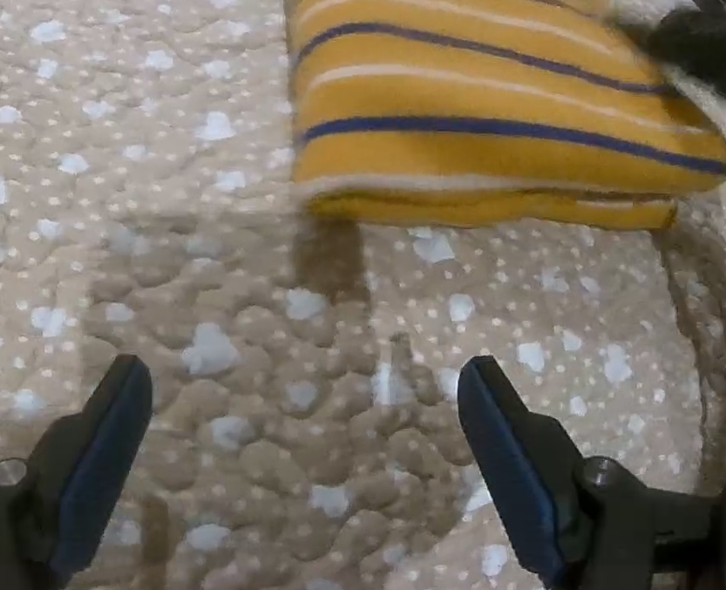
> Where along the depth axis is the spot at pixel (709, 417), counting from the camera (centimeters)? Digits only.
23.2
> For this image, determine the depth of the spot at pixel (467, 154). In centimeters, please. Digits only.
18.9
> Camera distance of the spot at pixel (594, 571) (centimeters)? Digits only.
6.5
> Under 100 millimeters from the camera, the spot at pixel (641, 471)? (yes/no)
No.
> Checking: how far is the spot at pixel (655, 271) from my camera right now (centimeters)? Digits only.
25.8
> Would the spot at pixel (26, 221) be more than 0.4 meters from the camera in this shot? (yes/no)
No.
